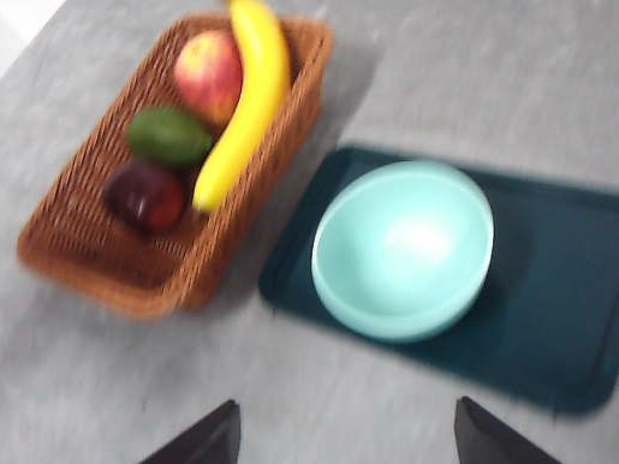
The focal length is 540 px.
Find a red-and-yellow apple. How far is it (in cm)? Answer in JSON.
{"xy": [209, 75], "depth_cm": 47.9}
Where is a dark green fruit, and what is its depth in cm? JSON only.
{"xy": [170, 135], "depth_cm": 47.5}
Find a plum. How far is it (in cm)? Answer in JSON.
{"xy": [149, 196], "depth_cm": 45.7}
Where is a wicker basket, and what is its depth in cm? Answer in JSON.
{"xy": [77, 247], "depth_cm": 49.7}
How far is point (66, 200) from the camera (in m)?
0.489
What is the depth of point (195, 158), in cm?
48.9
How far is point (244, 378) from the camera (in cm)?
41.2
